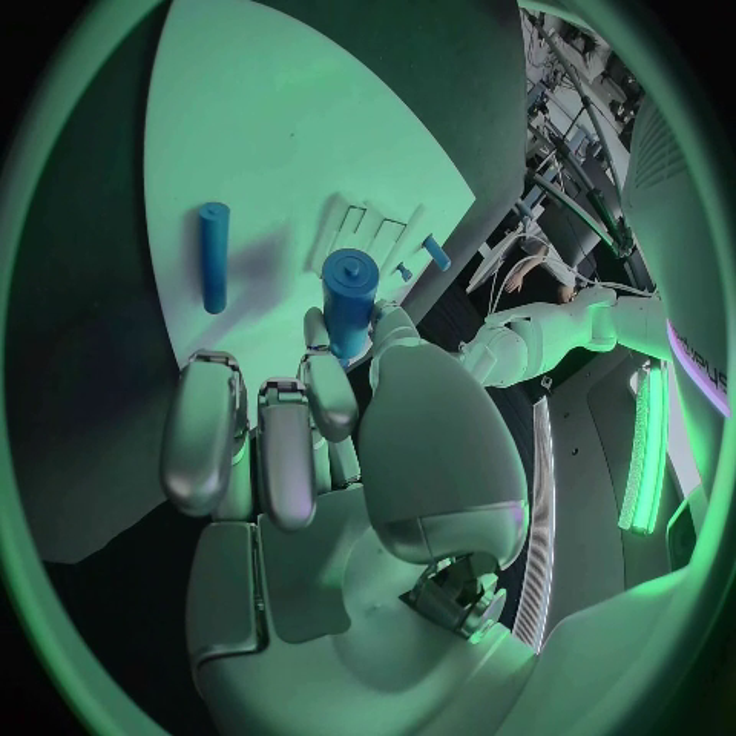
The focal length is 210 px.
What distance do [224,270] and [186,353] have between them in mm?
72

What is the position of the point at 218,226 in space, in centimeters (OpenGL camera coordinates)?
(-6.2, 4.9, -6.9)

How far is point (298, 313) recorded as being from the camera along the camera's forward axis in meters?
0.20

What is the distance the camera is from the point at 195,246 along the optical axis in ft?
0.26

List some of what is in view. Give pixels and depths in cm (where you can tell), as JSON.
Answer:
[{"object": "short blue cylinder", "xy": [350, 301]}, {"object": "blue peg", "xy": [212, 255], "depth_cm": 7.7}]

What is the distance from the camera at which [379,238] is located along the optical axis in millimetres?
161

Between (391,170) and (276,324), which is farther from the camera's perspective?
(276,324)

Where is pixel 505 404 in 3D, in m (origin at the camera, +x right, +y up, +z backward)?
(1.567, -0.328, -1.932)

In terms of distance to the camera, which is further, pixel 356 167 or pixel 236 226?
pixel 356 167

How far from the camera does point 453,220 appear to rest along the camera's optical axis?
271 mm

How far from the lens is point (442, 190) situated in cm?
19.4

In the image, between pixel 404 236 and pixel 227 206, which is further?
pixel 404 236

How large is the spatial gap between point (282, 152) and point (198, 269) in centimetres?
6.7

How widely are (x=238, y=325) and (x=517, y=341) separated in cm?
38.7

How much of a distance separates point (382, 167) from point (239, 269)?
0.11m

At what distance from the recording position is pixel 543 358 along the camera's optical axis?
294mm

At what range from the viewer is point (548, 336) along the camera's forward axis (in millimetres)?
283

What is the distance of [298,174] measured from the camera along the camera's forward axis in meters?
0.09
